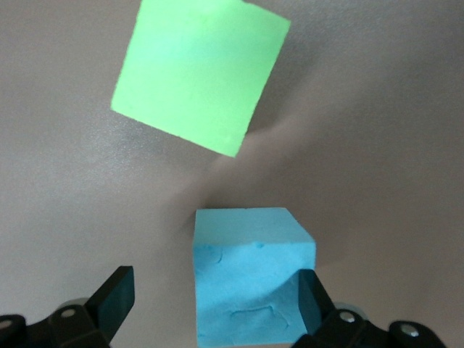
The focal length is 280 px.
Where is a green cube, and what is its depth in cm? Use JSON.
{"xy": [199, 72], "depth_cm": 11.6}
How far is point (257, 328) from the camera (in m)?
0.151
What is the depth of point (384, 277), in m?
0.210
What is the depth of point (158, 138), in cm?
18.3
